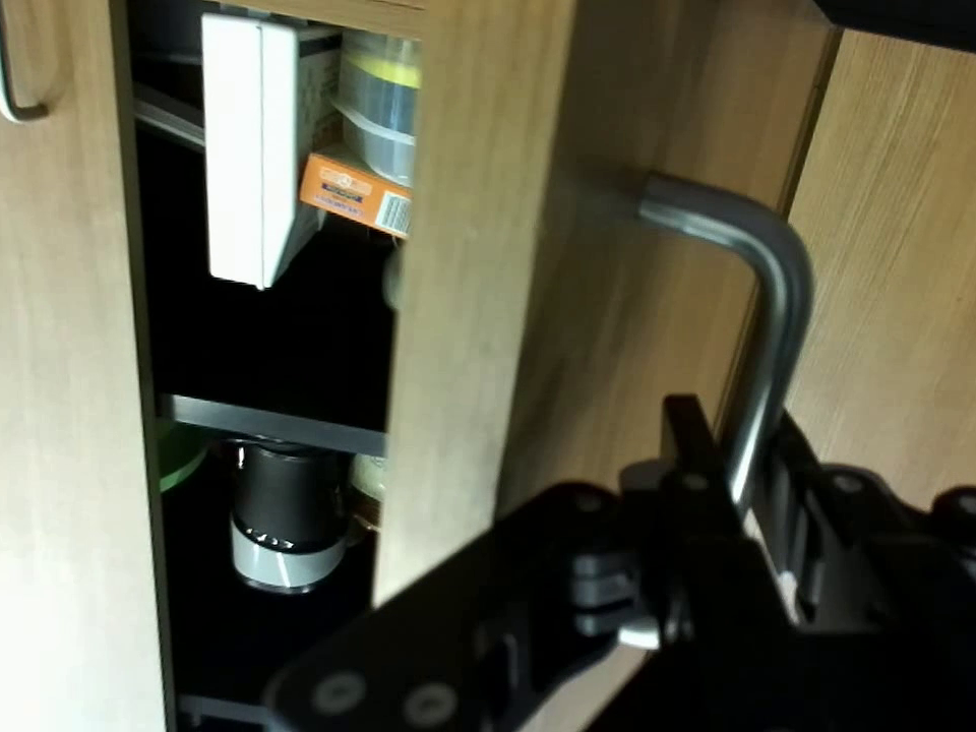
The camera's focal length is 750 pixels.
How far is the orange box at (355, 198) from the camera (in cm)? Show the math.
Real span ≈ 4.1 cm
Edge pixels: (349, 218), (366, 169)
Span in the image = √((366 - 349)² + (218 - 169)²) = 52 px
Depth = focal length · real span / span in the image = 750 · 4.1 / 52 = 59.1 cm
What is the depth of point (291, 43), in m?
0.527
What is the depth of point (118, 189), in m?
0.520
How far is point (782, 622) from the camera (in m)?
0.087
